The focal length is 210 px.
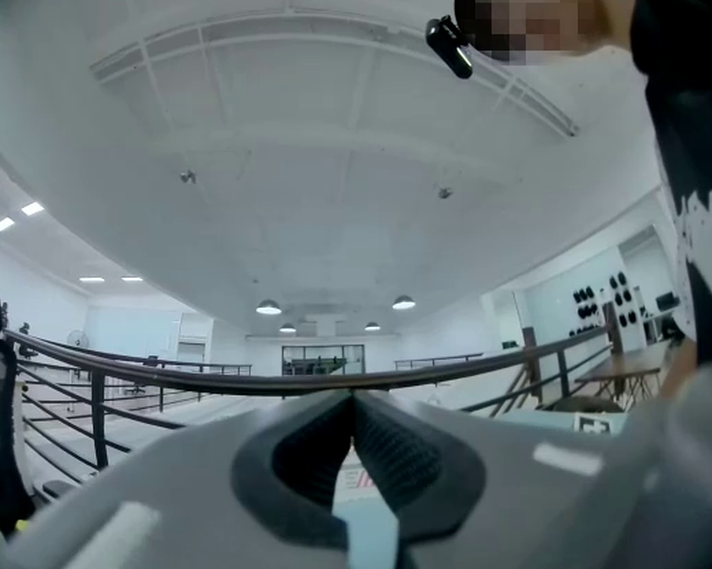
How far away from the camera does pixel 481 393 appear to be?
2449 millimetres

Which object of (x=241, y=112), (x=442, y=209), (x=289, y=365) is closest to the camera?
(x=241, y=112)

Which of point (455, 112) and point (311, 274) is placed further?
point (311, 274)

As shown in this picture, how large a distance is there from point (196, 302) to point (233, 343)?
2.580 meters

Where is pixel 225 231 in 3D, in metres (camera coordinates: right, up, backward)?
(-2.490, 1.025, -3.484)

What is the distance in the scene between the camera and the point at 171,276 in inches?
109.89

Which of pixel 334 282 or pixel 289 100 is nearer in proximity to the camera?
pixel 289 100

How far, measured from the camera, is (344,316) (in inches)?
277.12

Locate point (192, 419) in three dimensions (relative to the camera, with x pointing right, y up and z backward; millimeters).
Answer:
(-2778, -2305, -2548)

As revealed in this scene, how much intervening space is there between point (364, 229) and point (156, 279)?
3742 millimetres

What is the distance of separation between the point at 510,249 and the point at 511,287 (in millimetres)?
1715

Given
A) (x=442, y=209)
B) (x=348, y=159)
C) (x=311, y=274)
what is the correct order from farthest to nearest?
1. (x=311, y=274)
2. (x=442, y=209)
3. (x=348, y=159)

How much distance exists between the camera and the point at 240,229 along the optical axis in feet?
11.488

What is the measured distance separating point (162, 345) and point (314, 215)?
4.996m

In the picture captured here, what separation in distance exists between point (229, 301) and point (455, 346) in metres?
5.973

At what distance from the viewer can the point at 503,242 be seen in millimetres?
3287

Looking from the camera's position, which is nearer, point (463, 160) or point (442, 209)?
point (463, 160)

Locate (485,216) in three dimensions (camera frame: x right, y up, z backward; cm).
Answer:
(253.5, 133.4, -360.6)

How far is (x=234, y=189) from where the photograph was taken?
107.56 inches

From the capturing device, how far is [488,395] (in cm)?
238.6

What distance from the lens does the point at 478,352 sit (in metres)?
4.258

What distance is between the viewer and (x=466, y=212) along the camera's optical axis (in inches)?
142.68

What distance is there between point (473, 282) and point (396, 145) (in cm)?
305.0
